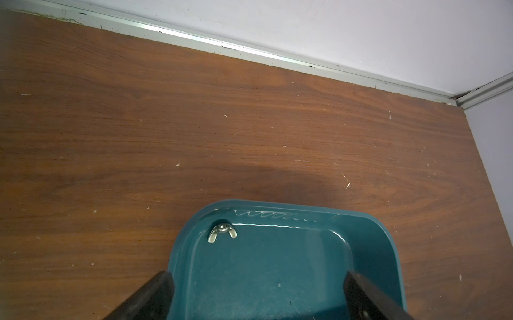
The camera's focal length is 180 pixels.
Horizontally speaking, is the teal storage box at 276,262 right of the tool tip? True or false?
True
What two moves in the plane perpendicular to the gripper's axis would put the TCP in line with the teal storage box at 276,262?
Right 2.5 cm / down 10.8 cm
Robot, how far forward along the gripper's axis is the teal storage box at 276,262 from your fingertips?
~9.3 cm
